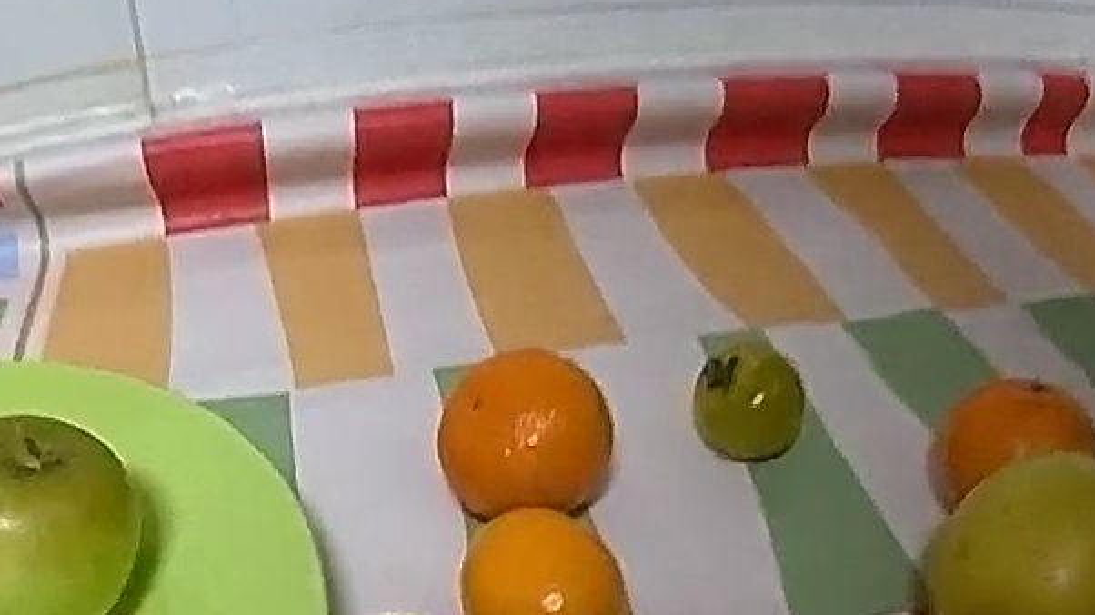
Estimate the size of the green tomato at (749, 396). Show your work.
True span ≈ 2.9 cm
Edge pixels: (749, 344), (749, 461)
Apparent span = 461 - 344 = 117 px
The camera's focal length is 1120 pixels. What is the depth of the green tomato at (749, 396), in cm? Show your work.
Depth = focal length × true span / apparent span = 1120 × 2.9 / 117 = 27.8 cm
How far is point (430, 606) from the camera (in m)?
0.24
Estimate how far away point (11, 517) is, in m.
0.21
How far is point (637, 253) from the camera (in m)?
0.36
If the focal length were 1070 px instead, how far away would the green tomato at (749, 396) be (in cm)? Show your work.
Depth = focal length × true span / apparent span = 1070 × 2.9 / 117 = 26.5 cm
